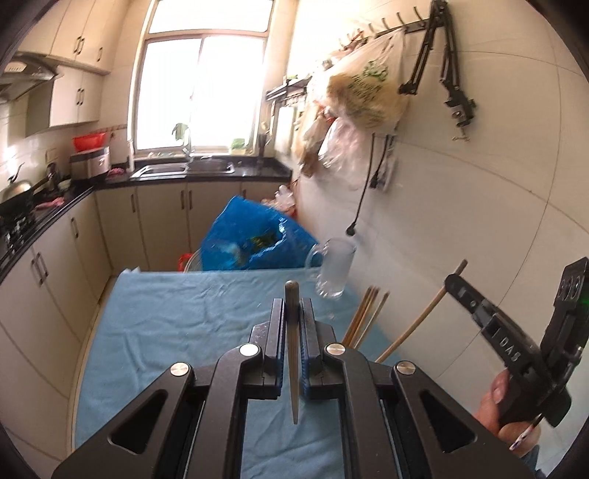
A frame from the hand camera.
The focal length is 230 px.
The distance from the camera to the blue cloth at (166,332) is 16.6 inches.
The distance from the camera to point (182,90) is 57.3 inches.
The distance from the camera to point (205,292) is 22.1 inches.
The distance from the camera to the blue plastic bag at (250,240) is 36.9 inches.
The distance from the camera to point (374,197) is 28.0 inches.
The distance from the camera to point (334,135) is 26.8 inches.
